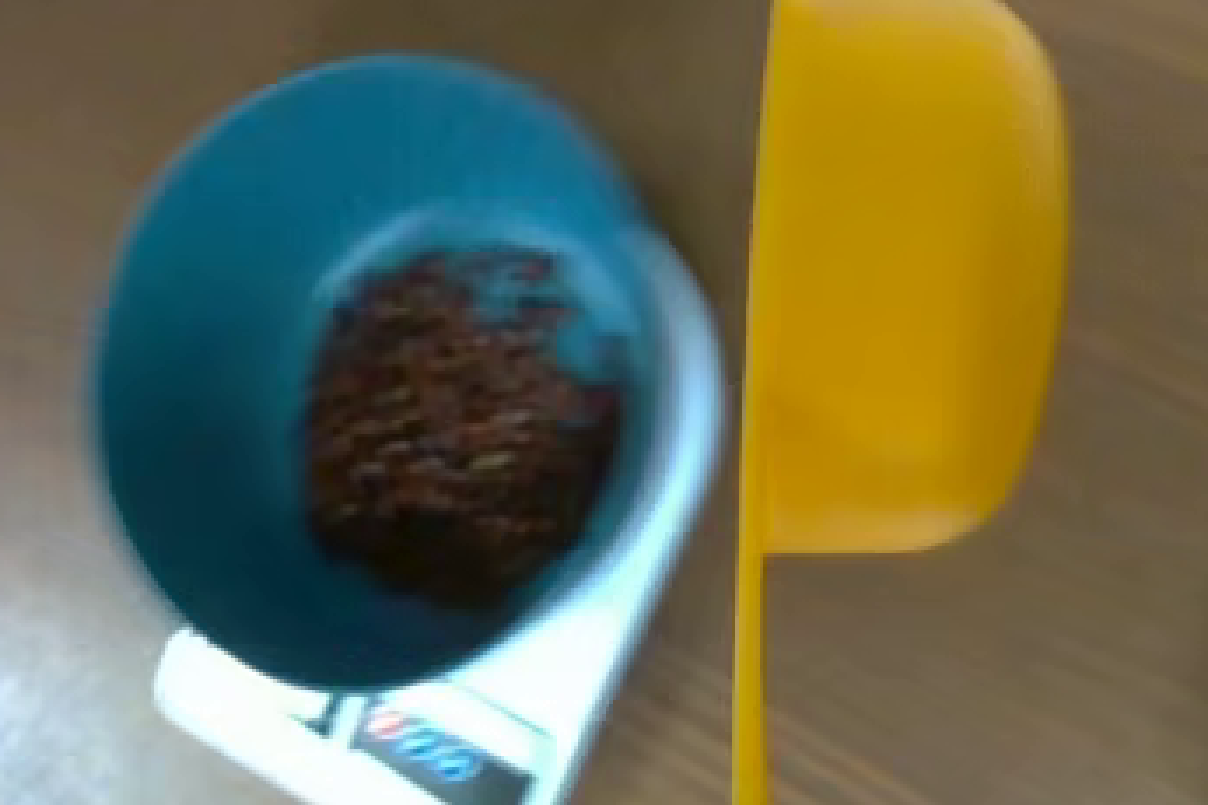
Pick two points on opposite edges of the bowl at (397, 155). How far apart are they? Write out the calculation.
Physical span ≈ 16.2 cm
Opposite edges: (197, 140), (558, 591)
Apparent span = √((558 − 197)² + (591 − 140)²) = 578 px
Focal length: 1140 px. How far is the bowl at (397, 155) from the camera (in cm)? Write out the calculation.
Distance = focal length × physical span ÷ apparent span = 1140 × 16.2 ÷ 578 = 32.0 cm
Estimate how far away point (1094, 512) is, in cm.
35.1
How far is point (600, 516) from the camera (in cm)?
34.1
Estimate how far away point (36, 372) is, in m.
0.449
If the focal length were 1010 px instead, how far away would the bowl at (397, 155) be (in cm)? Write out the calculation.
Distance = focal length × physical span ÷ apparent span = 1010 × 16.2 ÷ 578 = 28.3 cm
